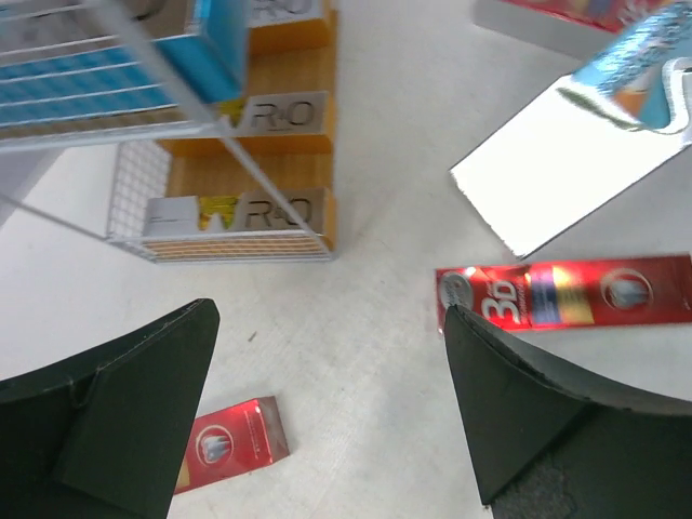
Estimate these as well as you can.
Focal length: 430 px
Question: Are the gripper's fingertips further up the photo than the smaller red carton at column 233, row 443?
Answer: Yes.

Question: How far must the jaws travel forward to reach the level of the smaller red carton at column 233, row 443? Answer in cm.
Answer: 2.5 centimeters along the approach axis.

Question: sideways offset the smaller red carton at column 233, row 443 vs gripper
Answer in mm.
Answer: Something like 88 millimeters left.

